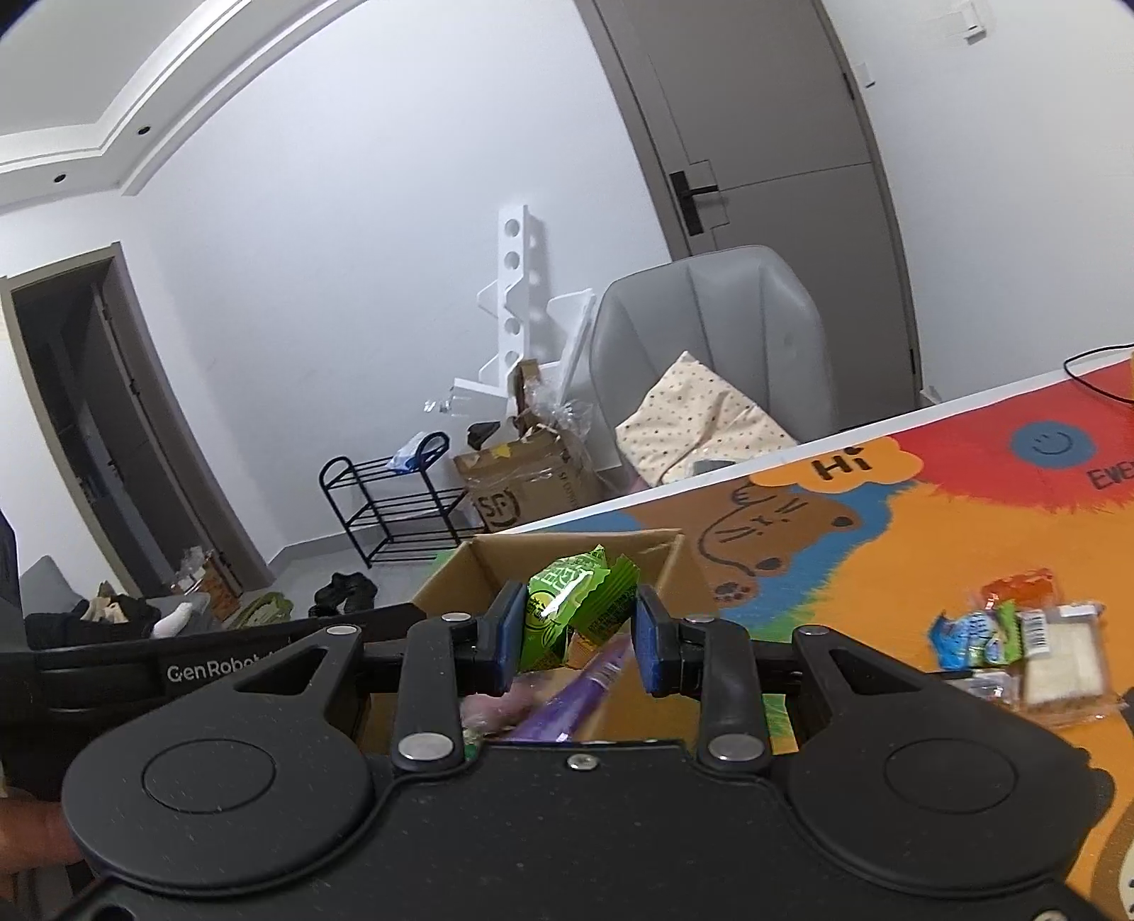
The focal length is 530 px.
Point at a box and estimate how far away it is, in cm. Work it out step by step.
Pixel: (533, 477)
Edge pixels: (470, 497), (586, 459)
Size in pixels = sqrt((586 - 470)^2 + (497 - 459)^2) = 122 px
True size ≈ 44.7 cm
Depth = focal length * true size / size in pixels = 530 * 44.7 / 122 = 194.2 cm
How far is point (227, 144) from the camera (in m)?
1.680
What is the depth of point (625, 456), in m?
1.038
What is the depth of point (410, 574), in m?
2.137
